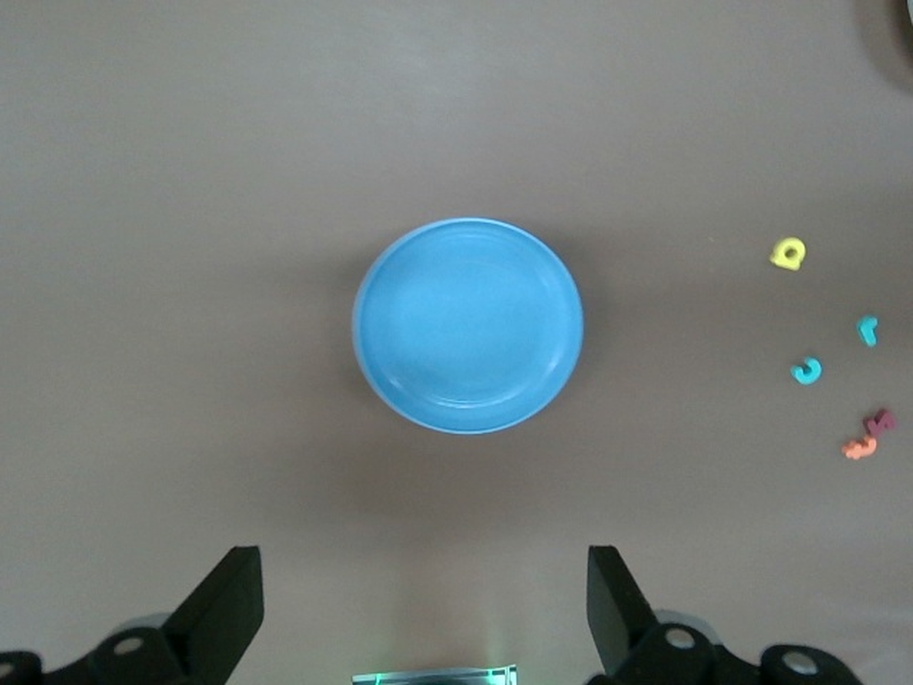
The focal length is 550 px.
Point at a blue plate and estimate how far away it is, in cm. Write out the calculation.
Position in the image: (467, 320)
Edge pixels: (353, 326), (582, 326)
Size in the image = 582 − 353 = 229 px
Physical size ≈ 20.0 cm
Distance = focal length × physical size / size in the image = 550 × 20.0 / 229 = 48.0 cm
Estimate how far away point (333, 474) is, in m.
0.552
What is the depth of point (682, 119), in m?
0.451
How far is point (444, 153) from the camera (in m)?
0.454
